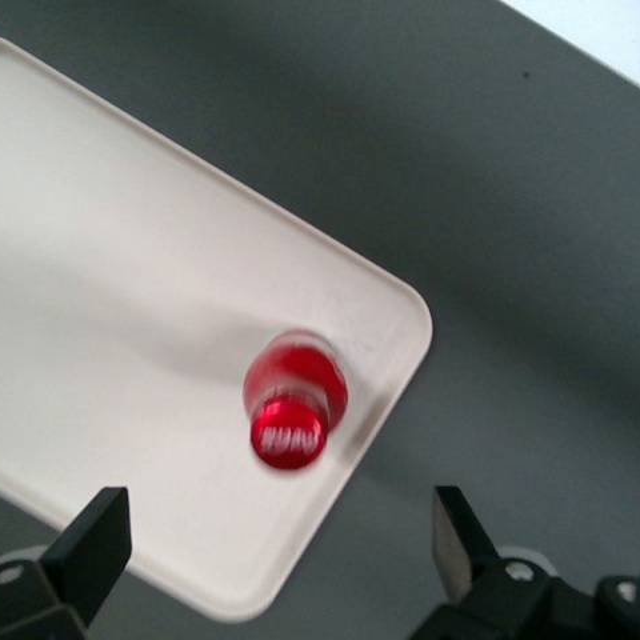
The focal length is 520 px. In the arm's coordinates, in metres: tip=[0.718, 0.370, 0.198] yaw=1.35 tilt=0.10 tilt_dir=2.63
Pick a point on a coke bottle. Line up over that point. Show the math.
Coke bottle: at (295, 400)
Where the gripper would land: (280, 451)
Gap right in the image: about 0.006 m
Gap up in the image: about 0.019 m
Image right, in the arm's axes = (cos(yaw), sin(yaw)) = (cos(1.35), sin(1.35)) = (0.219, 0.976)
Image up, in the arm's axes = (-sin(yaw), cos(yaw)) = (-0.976, 0.219)
Move = gap right * image right + gap up * image up = 0.006 * (0.219, 0.976) + 0.019 * (-0.976, 0.219) = (-0.017, 0.010) m
New position = tip + move = (0.718, 0.370) + (-0.017, 0.010) = (0.701, 0.380) m
Length of the move = sqrt((-0.017)^2 + 0.010^2) = 0.01972 m
Lined up before the move (within 0.02 m)? 0.01972 < 0.02, so yes
